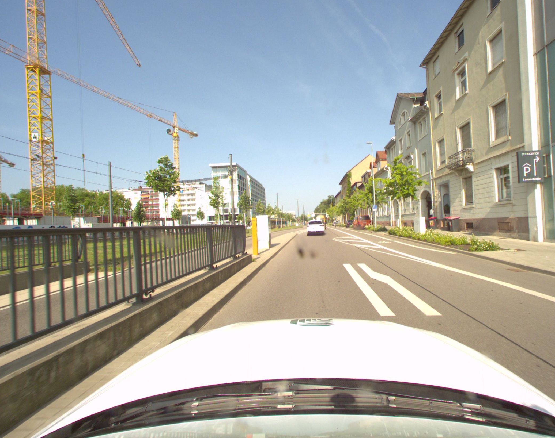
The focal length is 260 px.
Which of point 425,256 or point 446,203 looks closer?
point 425,256

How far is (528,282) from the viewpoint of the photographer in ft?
18.4

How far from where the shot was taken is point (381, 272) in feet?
24.0

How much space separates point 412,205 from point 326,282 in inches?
996

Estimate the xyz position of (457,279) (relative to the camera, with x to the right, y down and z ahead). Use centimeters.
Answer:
(464, 154, 618)

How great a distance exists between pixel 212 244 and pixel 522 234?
15635mm

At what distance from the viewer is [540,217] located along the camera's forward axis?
36.7 feet

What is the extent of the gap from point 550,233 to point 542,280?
8343mm

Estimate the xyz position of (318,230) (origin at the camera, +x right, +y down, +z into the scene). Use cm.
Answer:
(404, 110, 2437)

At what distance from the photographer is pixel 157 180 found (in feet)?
55.7

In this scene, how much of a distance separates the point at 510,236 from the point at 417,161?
1420cm

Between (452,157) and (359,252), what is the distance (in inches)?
472

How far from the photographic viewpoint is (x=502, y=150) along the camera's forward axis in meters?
13.4

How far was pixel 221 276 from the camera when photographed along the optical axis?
614 cm

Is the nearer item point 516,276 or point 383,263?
point 516,276

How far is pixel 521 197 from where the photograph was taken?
40.1ft

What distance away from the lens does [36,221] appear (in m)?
47.7

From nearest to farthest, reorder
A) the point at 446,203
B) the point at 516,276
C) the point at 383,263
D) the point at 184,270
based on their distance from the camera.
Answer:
the point at 184,270 < the point at 516,276 < the point at 383,263 < the point at 446,203

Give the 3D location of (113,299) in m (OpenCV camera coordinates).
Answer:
(-1.86, 0.91, 3.24)

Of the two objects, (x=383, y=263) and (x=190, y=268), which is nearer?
(x=190, y=268)

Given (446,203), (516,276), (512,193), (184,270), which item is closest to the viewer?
(184,270)

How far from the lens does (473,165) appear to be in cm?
1597

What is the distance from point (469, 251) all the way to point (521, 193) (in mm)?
5611
